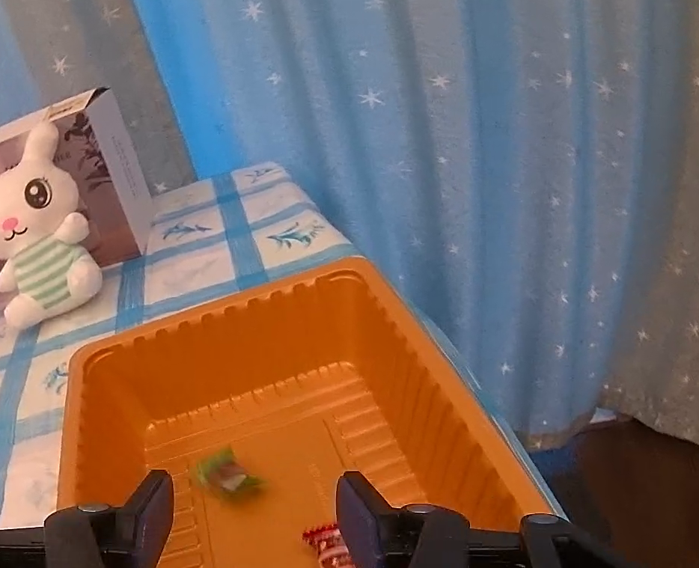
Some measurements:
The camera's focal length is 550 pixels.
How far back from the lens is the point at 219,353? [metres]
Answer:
0.367 m
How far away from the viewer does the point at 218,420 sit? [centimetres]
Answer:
35.9 cm
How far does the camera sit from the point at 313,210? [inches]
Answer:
23.5 in
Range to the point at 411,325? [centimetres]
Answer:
31.4 cm
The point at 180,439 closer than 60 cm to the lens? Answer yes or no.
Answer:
Yes
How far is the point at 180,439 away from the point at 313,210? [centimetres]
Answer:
31.7 cm
